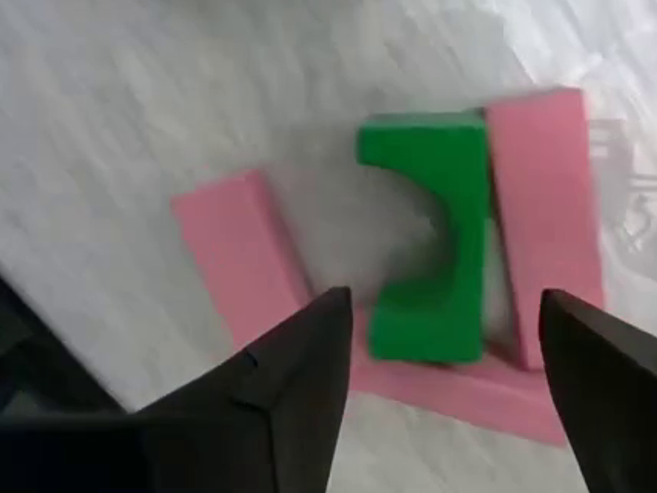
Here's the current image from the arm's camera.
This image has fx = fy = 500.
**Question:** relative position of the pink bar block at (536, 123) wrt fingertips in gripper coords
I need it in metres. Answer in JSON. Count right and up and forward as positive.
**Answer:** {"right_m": 0.02, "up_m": 0.04, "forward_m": 0.03}

